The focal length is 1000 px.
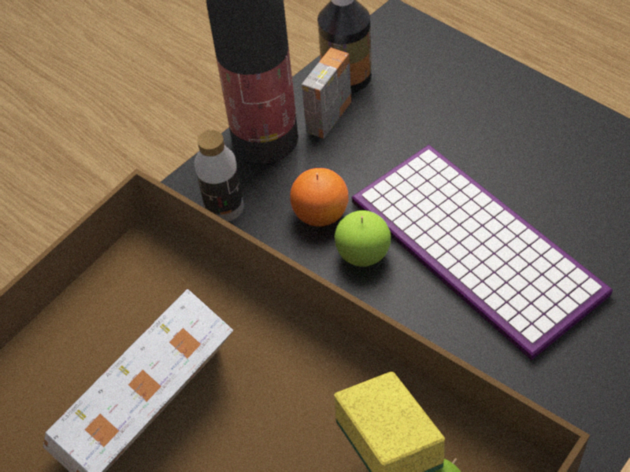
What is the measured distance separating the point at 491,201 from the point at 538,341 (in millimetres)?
202

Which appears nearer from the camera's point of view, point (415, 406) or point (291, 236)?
point (415, 406)

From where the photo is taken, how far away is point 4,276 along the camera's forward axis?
6.620 feet

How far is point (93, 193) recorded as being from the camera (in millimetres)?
2141

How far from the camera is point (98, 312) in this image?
116.1 cm

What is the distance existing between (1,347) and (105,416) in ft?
0.721

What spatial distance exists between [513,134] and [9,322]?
2.183 ft

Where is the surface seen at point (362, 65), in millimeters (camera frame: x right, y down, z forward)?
(63, -227, 1331)

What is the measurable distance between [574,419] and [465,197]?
1.006 feet

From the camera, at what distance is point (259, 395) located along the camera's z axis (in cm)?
108.2

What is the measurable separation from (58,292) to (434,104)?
1.788ft

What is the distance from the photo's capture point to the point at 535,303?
111.6 cm

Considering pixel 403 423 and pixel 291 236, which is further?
pixel 291 236

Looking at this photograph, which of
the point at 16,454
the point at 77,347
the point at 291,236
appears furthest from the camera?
the point at 291,236

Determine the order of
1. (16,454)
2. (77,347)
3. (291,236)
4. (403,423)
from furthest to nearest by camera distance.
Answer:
1. (291,236)
2. (77,347)
3. (16,454)
4. (403,423)

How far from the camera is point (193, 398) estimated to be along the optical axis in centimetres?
108.4

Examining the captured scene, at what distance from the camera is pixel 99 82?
92.54 inches

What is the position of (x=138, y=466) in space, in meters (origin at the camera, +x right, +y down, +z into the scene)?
(-0.183, 0.240, 1.039)

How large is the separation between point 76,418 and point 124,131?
1.351m

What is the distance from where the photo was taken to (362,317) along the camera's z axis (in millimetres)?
1073

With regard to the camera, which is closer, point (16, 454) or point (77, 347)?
point (16, 454)

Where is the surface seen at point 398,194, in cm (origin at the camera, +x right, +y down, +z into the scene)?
(10.2, -5.1, 122.4)

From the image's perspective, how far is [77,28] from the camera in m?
2.476
